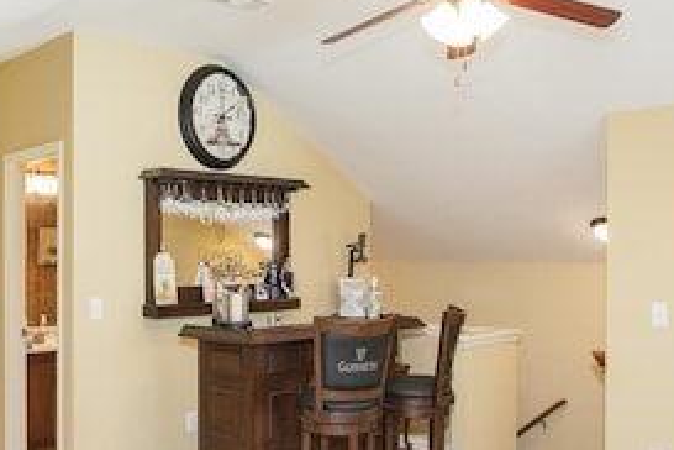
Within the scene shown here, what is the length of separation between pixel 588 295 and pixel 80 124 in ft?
13.1

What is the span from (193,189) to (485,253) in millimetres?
2695

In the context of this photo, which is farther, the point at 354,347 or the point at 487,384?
the point at 487,384

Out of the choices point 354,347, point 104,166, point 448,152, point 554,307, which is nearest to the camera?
point 354,347

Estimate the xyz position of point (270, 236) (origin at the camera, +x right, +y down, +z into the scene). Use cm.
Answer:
(-49, 9, 561)

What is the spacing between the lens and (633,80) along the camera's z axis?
4.37 meters

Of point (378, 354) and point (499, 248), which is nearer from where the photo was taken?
point (378, 354)

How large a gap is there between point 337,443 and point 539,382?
276 cm

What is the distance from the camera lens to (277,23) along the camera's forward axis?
15.0 feet

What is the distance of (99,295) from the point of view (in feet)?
14.9

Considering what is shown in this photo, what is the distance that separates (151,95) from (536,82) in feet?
7.38

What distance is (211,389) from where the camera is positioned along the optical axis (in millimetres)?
4323

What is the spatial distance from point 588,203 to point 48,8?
11.9 ft

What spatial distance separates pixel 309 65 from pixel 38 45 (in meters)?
1.69

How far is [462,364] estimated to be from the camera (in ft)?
17.4

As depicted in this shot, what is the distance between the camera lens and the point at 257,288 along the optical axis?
17.6 feet

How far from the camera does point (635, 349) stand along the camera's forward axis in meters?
4.51

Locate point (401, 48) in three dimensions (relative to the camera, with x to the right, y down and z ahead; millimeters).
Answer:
(344, -997, 4699)

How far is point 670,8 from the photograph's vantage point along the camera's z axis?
12.8ft

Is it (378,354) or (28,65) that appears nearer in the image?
(378,354)

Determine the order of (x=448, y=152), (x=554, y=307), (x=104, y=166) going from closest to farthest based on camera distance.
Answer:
(x=104, y=166)
(x=448, y=152)
(x=554, y=307)

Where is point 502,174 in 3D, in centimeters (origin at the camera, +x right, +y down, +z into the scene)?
(107, -32, 550)

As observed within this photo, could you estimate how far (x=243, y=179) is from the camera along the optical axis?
17.2 ft
